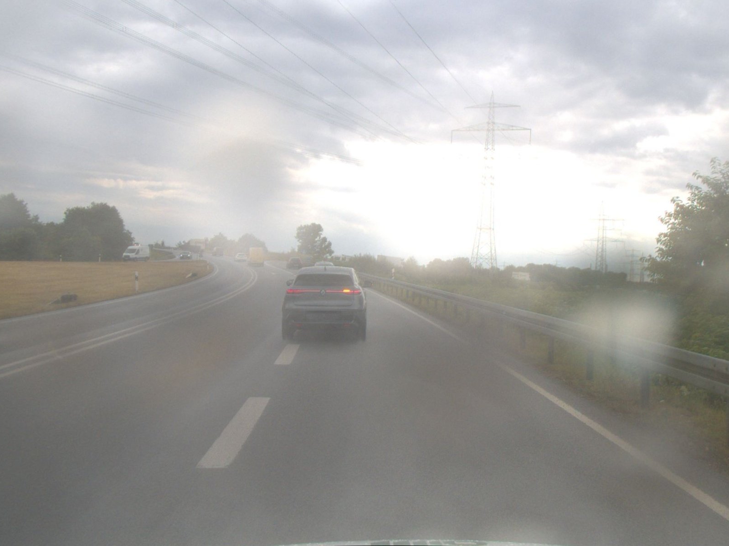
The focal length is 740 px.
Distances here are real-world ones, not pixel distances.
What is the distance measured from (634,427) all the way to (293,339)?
795 cm

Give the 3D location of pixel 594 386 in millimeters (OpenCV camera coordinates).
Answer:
(3108, 1465, 9829)

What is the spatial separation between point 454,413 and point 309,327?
6.50m

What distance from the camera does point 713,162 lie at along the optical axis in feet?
52.6

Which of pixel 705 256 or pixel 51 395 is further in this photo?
pixel 705 256

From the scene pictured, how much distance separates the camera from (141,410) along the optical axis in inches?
318

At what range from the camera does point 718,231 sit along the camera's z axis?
14210mm

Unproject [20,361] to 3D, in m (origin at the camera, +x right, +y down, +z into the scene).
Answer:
(-5.53, 1.37, 12.03)

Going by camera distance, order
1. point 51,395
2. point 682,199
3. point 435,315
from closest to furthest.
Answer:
1. point 51,395
2. point 682,199
3. point 435,315

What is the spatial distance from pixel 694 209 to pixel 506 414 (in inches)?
409

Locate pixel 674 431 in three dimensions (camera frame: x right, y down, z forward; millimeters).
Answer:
(3000, 1466, 7041)

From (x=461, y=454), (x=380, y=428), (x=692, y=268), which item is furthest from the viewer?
(x=692, y=268)

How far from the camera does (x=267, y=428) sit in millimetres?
7190

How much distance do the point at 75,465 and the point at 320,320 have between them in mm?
8372

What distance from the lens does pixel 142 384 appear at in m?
9.82

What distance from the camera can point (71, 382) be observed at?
1019cm

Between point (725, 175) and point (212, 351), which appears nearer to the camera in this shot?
point (212, 351)

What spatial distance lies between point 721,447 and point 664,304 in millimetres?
11875

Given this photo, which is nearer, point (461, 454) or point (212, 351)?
point (461, 454)

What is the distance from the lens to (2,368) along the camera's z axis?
37.6 feet

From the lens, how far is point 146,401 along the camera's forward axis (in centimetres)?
863

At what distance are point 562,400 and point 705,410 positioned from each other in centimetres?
157

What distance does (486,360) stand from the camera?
487 inches
